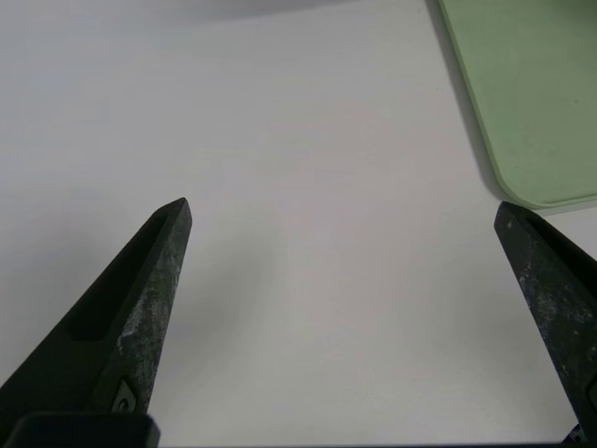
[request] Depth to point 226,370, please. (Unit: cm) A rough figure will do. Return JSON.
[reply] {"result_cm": 28}
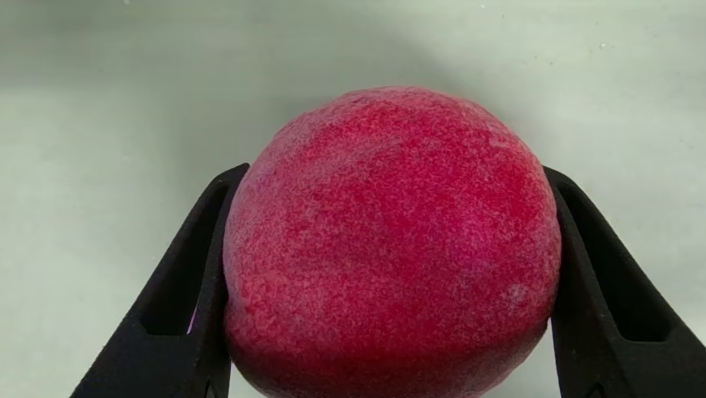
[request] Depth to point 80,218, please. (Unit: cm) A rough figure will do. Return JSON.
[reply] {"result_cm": 18}
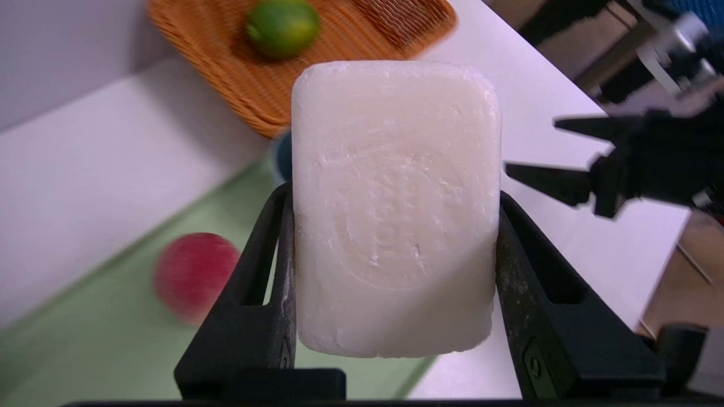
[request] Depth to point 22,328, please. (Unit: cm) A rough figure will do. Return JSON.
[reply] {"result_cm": 29}
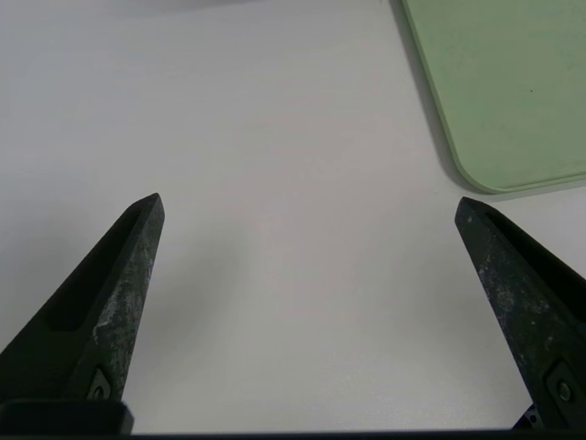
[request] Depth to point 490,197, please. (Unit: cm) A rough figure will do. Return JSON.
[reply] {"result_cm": 31}
